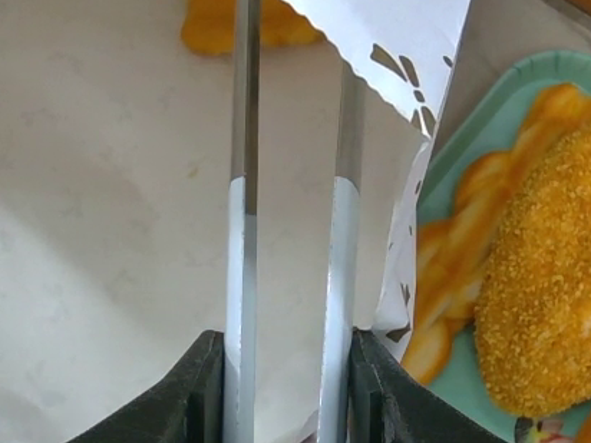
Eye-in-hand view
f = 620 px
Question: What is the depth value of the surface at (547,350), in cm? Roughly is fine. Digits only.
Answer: 30

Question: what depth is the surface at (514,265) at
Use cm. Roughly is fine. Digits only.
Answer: 30

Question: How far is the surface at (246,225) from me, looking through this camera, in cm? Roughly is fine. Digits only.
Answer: 14

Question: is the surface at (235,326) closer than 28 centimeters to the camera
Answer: yes

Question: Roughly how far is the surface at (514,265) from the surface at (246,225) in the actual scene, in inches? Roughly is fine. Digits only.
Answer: 8

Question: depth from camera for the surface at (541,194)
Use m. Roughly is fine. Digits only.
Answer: 0.31

